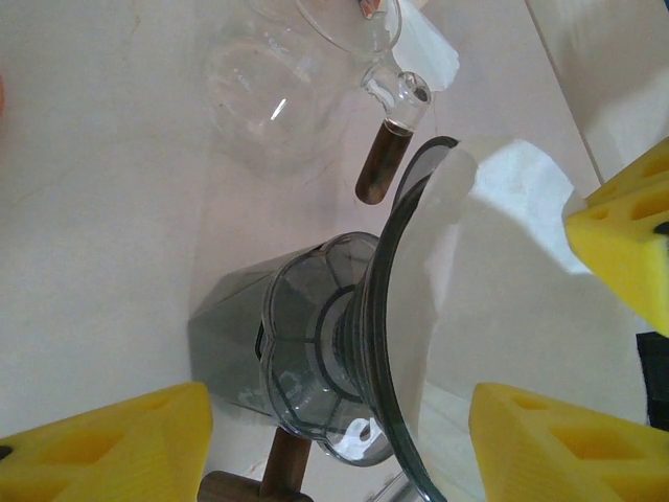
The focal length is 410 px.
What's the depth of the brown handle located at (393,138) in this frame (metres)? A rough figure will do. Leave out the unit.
0.25

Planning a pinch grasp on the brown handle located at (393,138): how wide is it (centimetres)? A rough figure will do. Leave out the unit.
2

